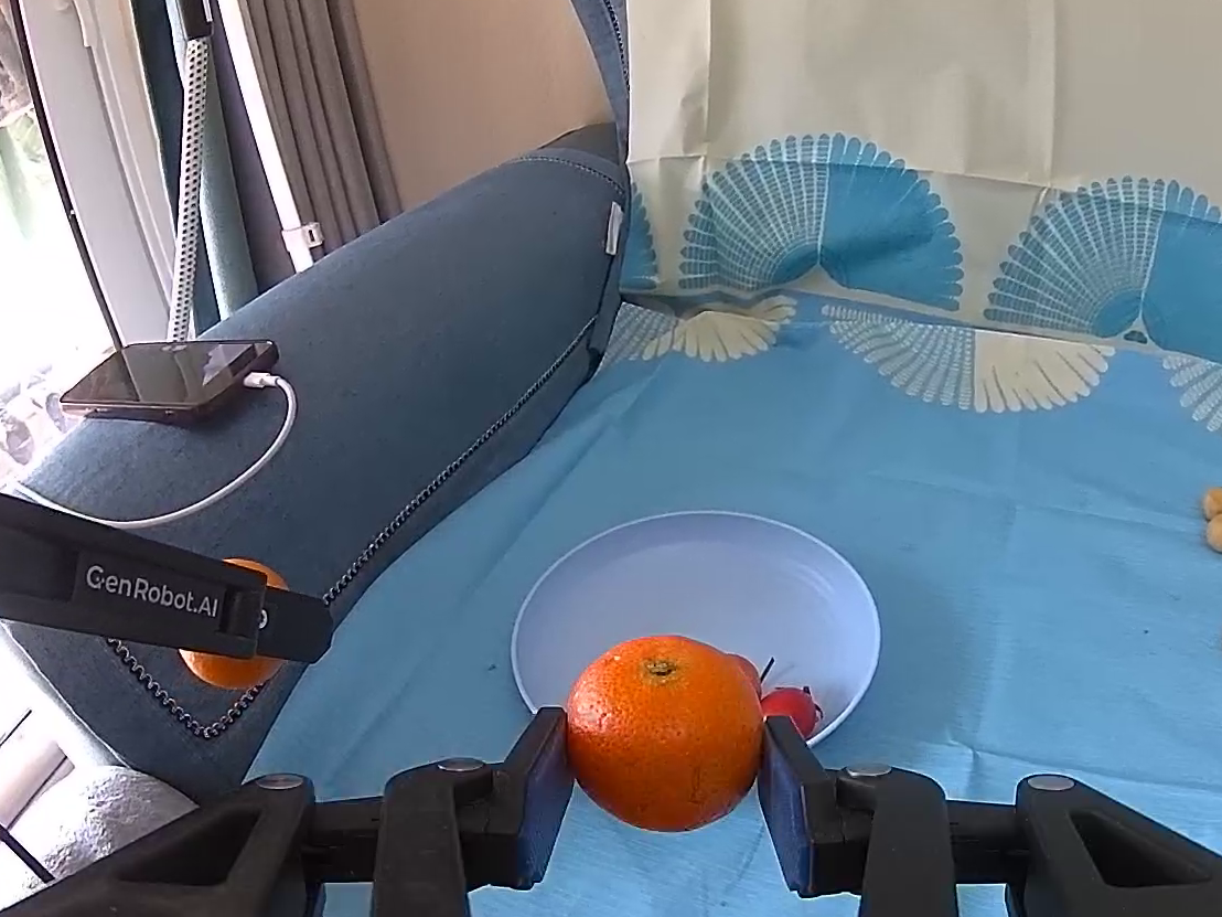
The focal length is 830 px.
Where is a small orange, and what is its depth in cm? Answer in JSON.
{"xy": [666, 712], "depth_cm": 12.8}
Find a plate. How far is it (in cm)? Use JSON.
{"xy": [752, 587], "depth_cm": 48.1}
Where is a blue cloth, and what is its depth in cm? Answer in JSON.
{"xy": [1059, 607], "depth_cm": 44.9}
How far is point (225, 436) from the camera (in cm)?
41.3
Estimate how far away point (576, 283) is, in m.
0.70
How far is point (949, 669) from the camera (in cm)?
42.8
